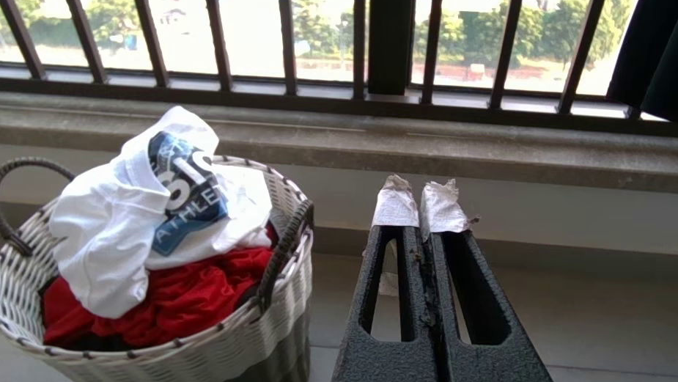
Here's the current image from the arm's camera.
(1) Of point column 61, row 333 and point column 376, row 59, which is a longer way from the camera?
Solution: point column 376, row 59
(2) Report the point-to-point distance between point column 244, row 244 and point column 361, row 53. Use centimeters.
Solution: ~45cm
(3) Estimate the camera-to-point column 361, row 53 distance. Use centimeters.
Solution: ~88cm
